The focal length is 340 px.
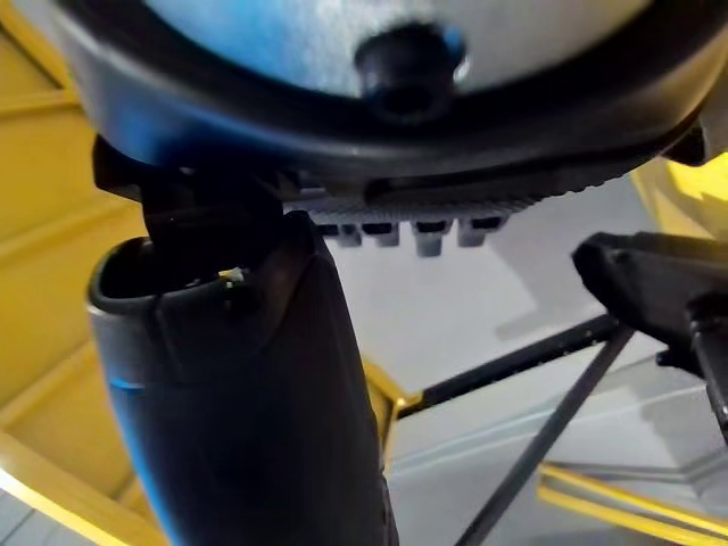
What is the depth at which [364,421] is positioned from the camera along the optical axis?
0.081m

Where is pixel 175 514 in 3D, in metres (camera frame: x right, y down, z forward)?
(-0.036, 0.044, 0.063)

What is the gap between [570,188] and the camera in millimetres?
68

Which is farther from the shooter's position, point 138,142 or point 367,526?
point 367,526

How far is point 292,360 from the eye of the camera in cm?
6.3

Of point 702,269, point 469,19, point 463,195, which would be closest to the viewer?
point 469,19

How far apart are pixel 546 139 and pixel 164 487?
90 millimetres

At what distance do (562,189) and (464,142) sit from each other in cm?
2.5

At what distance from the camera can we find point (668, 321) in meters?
0.210

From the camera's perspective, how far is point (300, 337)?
0.212 ft

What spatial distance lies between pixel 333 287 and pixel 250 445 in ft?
0.109

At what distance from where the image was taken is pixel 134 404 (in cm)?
5.7

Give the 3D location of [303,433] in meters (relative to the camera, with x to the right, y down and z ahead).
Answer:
(-0.013, 0.029, 0.065)

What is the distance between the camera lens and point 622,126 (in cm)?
5.8

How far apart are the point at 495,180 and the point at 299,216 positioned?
40 mm

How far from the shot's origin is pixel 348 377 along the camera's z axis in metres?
0.077

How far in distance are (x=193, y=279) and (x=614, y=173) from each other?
80 mm

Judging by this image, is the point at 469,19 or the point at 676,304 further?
the point at 676,304

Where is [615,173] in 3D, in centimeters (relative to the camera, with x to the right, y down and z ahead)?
(4.6, -2.0, 6.5)

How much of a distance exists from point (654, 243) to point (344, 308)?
22.3cm

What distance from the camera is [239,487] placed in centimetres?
6.1

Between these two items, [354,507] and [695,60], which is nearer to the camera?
[695,60]

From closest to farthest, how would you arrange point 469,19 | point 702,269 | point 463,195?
point 469,19, point 463,195, point 702,269
